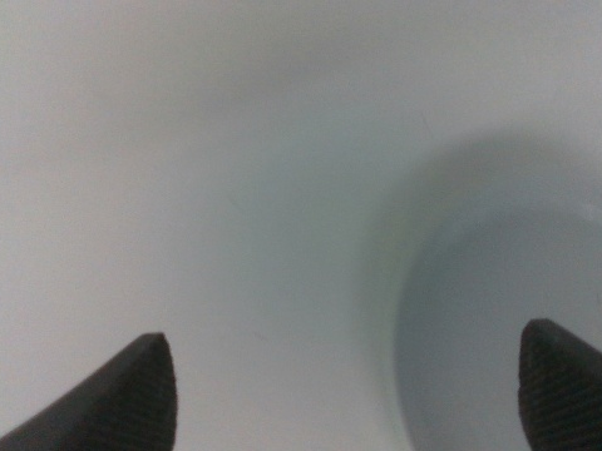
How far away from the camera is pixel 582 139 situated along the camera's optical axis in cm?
34.3

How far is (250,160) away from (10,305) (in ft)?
0.419

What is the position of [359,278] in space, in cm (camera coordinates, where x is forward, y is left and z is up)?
(28.4, -2.9, -2.7)

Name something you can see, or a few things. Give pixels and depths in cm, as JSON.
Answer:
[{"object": "bowl", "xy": [547, 288], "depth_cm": 30.2}]

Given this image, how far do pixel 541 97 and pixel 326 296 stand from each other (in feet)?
0.636

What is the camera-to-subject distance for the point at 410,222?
302 mm

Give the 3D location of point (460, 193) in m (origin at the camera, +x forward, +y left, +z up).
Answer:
(0.316, -0.090, 0.018)

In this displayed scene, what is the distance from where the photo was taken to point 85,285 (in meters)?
0.263

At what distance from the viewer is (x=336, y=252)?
0.940ft

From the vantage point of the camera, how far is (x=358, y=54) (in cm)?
32.4

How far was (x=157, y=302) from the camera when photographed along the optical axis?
265 mm

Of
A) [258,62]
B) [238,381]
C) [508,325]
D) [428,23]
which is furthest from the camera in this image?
[428,23]

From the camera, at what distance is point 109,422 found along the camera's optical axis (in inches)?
3.60

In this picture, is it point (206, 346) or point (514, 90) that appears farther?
point (514, 90)

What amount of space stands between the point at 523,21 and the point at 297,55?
0.534 feet

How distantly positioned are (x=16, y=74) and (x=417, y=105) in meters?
0.212

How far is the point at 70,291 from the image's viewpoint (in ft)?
0.859

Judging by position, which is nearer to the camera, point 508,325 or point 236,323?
point 236,323
